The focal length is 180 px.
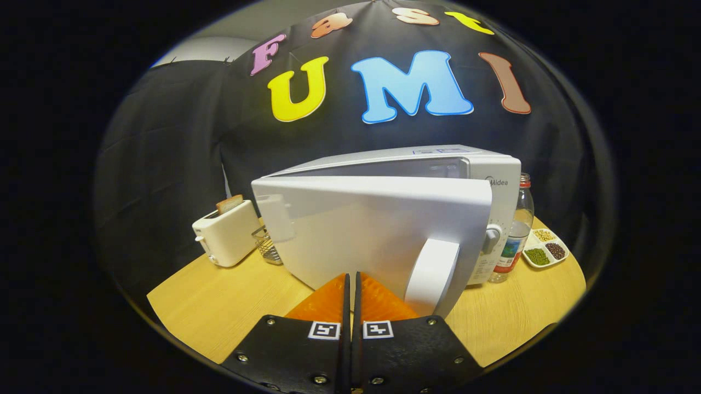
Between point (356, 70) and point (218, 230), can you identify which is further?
point (356, 70)

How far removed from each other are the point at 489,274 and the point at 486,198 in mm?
228

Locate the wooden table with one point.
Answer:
[219, 306]

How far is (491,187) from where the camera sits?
151 millimetres

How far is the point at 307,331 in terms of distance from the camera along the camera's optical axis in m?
0.058

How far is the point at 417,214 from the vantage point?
0.106 m

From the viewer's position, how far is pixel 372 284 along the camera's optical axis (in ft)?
0.401

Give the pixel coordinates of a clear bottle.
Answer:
(515, 235)

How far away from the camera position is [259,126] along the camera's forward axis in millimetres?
642

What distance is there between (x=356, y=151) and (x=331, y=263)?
471 mm

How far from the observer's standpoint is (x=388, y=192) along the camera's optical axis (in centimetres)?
11.3

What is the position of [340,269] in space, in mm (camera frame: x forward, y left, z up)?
(184, 17, -82)

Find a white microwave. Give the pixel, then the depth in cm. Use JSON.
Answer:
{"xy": [493, 180], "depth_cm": 14.7}

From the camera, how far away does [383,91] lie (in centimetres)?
44.9

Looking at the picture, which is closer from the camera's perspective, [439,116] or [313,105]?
[439,116]

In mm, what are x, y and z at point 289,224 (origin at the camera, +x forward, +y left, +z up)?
(218, 84, -30)

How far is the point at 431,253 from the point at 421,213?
2.9 cm

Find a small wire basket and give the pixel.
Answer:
(267, 246)

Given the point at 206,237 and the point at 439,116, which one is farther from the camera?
the point at 439,116

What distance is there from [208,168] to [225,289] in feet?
2.500

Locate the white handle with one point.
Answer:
(432, 273)

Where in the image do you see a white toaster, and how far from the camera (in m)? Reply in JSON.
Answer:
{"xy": [227, 234], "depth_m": 0.387}

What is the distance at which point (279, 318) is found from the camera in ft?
0.215
